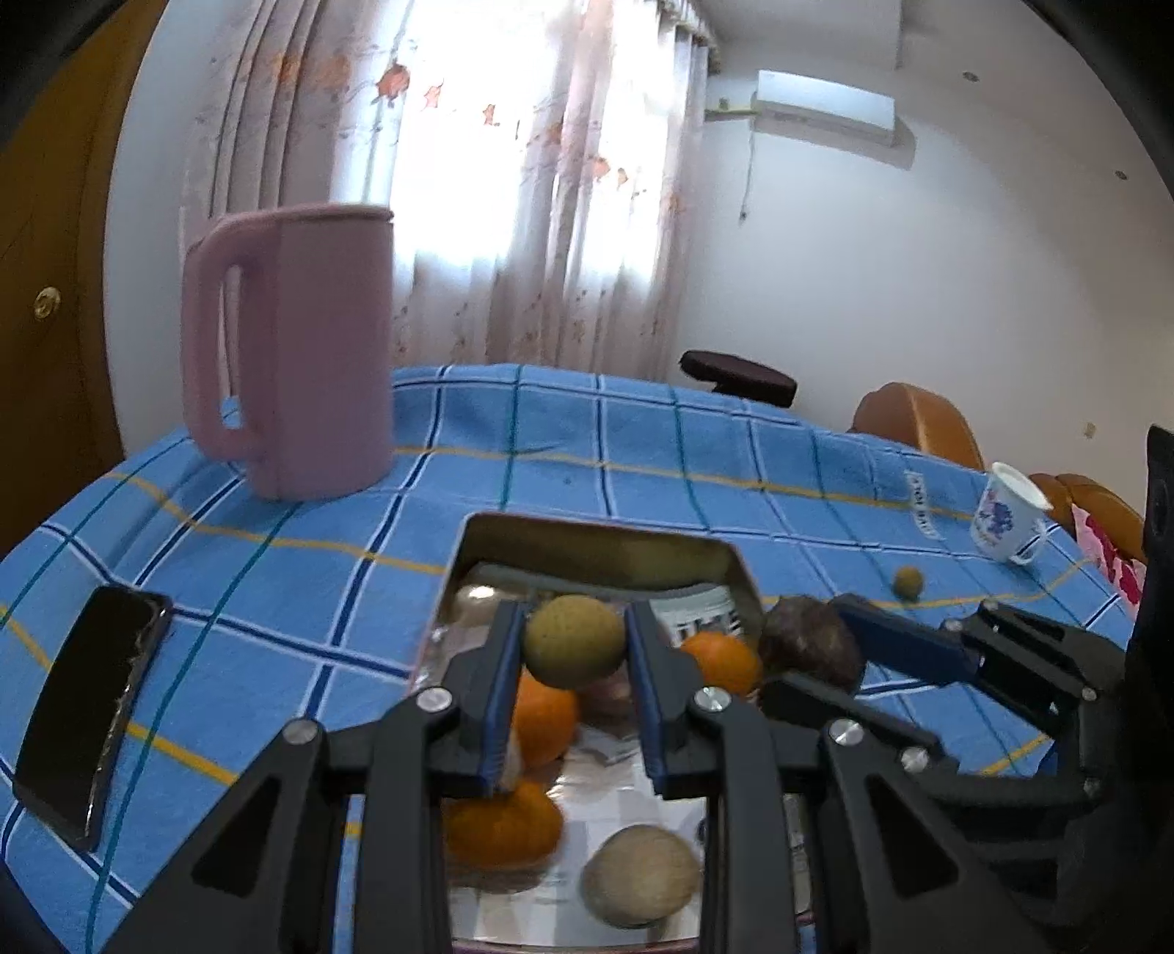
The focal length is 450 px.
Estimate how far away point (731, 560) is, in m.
0.234
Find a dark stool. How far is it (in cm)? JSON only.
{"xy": [735, 376], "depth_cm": 194.0}
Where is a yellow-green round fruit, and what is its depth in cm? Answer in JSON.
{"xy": [572, 643], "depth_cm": 10.4}
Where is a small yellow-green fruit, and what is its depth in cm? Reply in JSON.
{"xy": [907, 581], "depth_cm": 28.1}
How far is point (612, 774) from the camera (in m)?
0.156
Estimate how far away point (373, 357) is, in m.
0.295
